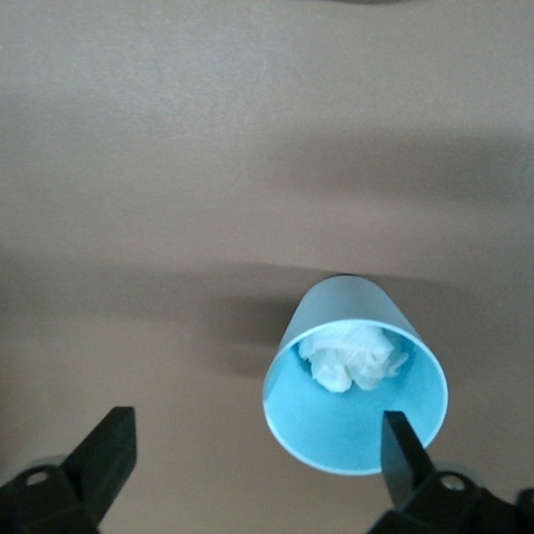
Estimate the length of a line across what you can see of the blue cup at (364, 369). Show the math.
Real size ≈ 7.5 cm
Opposite edges: (275, 438), (415, 331)
Size in pixels = √((415 - 275)² + (438 - 331)²) = 176 px
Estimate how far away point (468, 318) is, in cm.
25.2
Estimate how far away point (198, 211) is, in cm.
24.3
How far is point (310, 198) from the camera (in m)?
0.236
